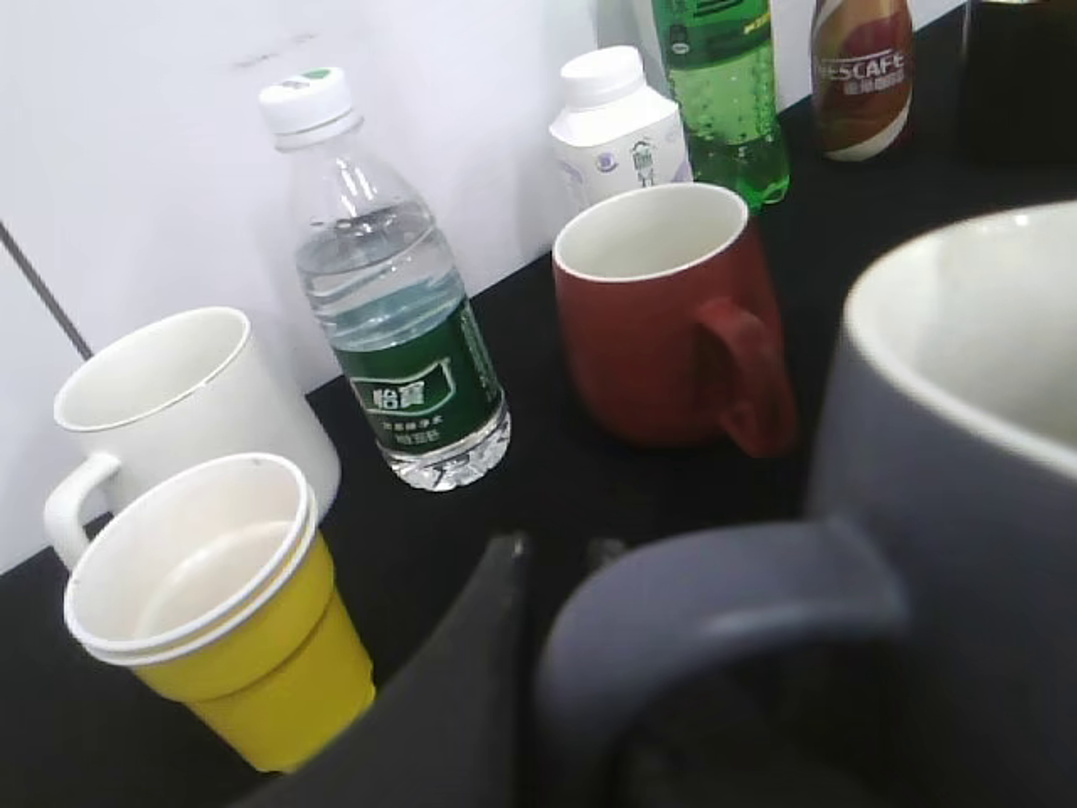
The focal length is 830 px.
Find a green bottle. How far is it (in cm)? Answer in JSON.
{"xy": [722, 85], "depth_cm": 44.4}
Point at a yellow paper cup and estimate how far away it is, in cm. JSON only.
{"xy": [228, 650], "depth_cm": 21.3}
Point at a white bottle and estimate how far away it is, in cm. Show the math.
Location: (621, 128)
Opposite edges: (552, 139), (676, 106)
Span in pixels = √((676 - 552)² + (139 - 106)²) = 128 px
True span ≈ 6.1 cm
Depth = focal length · true span / span in pixels = 830 · 6.1 / 128 = 39.6 cm
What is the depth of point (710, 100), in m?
0.45
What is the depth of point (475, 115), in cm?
45.0
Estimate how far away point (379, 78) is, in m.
0.41
